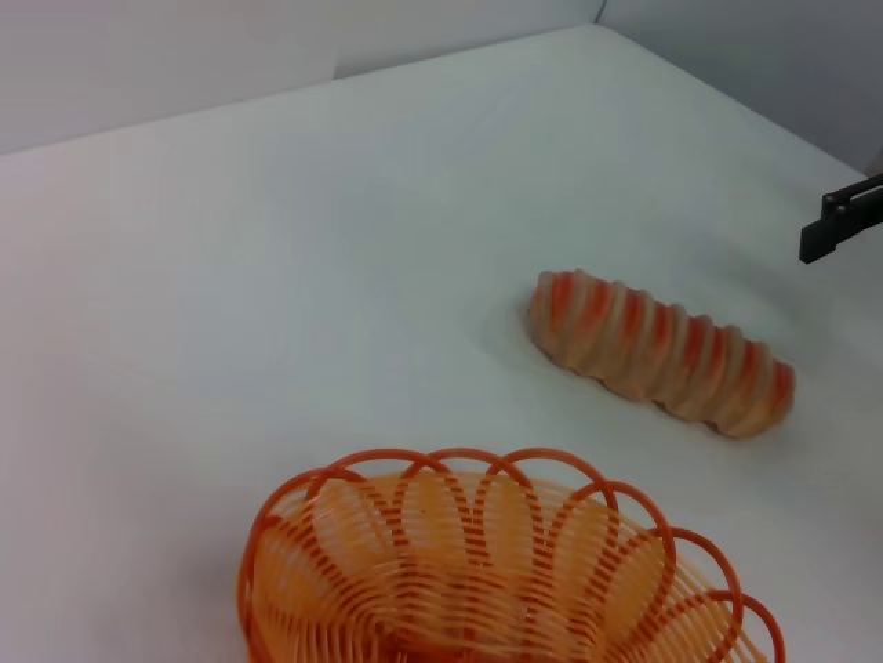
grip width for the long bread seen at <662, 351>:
5.5 cm
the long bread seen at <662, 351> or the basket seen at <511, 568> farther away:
The long bread
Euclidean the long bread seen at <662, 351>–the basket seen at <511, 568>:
14.8 cm
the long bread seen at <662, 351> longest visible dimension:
13.6 cm
